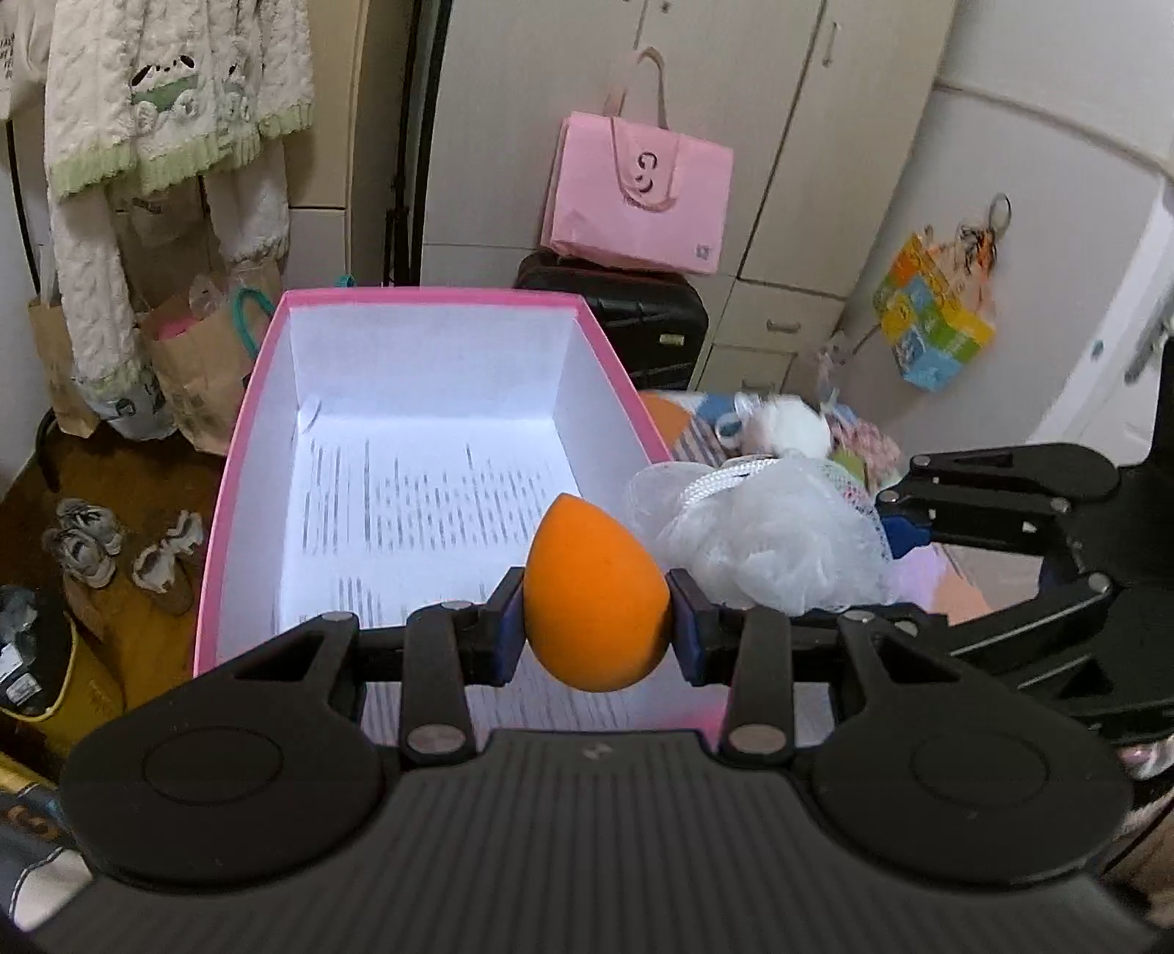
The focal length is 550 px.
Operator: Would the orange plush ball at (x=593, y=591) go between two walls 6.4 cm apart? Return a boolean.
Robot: true
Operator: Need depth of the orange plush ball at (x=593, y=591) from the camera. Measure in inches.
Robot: Around 4.7 in.
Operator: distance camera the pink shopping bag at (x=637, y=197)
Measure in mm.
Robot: Roughly 891 mm from the viewpoint.
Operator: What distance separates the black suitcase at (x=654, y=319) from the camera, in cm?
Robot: Depth: 94.8 cm.
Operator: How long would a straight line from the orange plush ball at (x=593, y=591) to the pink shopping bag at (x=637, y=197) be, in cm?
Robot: They're about 91.2 cm apart.
